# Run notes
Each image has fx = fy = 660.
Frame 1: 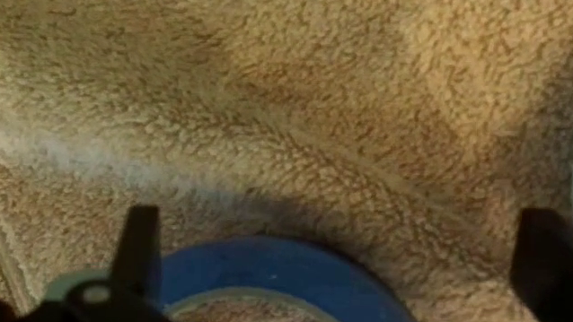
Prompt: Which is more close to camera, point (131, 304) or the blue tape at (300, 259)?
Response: Should be point (131, 304).

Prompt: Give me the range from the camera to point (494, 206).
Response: Maybe 7.5 in.

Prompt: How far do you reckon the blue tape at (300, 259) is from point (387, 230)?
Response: Straight line: 1.0 in.

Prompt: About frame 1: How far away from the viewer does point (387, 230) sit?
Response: That's 7.1 in.

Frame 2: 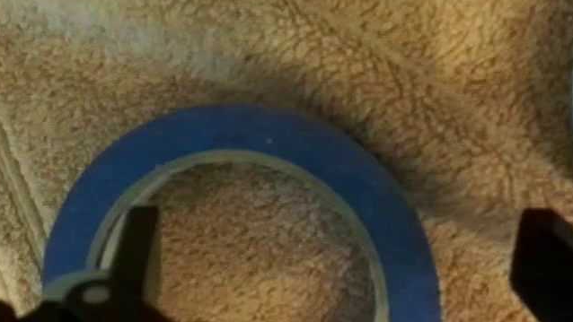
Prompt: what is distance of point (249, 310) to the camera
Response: Estimated at 7.7 in.

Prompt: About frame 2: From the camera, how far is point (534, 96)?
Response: 7.4 in from the camera.

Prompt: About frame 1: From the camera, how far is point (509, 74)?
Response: Approximately 7.6 in.

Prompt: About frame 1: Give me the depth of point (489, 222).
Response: Somewhere near 7.5 in.

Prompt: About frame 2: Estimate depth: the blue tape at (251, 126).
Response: It's roughly 6.7 in from the lens.

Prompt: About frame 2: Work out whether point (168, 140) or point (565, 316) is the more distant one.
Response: Point (168, 140), by depth.

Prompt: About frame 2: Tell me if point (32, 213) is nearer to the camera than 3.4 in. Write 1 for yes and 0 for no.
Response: 0

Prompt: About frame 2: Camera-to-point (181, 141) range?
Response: Somewhere near 6.8 in.

